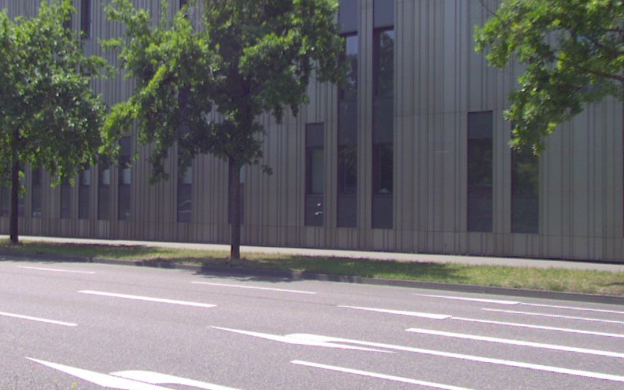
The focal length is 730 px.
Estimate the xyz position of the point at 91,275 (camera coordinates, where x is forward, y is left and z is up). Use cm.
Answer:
(1666, 517, -187)

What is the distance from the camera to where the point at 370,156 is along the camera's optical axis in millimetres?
25714

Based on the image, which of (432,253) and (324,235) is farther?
(324,235)

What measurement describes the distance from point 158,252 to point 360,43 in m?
9.90

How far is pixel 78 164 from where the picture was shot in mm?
29069

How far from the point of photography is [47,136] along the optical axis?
911 inches

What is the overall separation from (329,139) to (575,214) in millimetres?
8174

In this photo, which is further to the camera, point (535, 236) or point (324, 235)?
point (324, 235)

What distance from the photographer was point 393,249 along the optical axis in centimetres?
2522

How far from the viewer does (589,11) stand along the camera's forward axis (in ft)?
50.2

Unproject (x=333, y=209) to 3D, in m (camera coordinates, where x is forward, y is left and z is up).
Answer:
(26.37, -0.68, -0.50)

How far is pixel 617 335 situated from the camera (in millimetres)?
9883

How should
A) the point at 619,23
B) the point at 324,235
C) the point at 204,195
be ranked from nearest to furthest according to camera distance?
1. the point at 619,23
2. the point at 324,235
3. the point at 204,195

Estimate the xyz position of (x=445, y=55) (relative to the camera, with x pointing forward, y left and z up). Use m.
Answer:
(24.45, -4.14, 4.31)

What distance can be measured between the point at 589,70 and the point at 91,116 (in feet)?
47.9

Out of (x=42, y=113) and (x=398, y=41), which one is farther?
(x=398, y=41)

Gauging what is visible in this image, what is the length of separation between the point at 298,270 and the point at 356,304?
5889 millimetres

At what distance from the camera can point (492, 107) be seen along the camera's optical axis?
23.8 meters

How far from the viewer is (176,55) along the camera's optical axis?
721 inches

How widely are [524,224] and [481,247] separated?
143 centimetres

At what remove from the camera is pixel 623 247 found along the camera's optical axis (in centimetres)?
2204

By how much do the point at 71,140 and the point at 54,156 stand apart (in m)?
0.92

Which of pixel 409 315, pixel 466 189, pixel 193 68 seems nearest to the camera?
pixel 409 315
